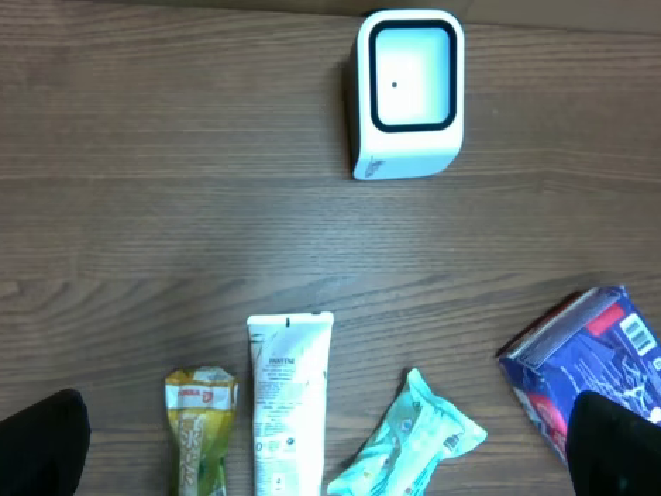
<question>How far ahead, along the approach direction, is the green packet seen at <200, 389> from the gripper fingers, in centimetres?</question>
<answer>~19.5 centimetres</answer>
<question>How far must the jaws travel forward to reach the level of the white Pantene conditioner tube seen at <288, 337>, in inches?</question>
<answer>~9.4 inches</answer>
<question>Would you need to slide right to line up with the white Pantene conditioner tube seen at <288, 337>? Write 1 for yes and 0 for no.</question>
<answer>0</answer>
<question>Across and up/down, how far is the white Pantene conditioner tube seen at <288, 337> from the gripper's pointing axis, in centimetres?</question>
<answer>left by 2.7 centimetres and down by 15.5 centimetres</answer>
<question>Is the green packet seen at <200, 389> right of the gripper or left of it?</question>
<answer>left</answer>
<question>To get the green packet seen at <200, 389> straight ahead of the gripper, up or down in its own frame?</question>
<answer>down</answer>
